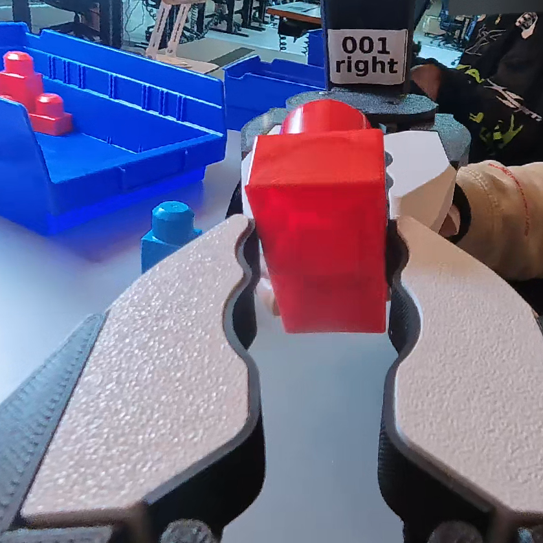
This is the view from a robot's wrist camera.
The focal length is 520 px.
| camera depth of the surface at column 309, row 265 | 5.3 in |
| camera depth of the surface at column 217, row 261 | 4.3 in |
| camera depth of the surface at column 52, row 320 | 13.0 in |
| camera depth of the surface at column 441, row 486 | 2.6 in |
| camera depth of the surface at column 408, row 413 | 2.9 in |
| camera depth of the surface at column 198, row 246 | 4.5 in |
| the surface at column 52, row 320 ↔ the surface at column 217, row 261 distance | 10.0 in |
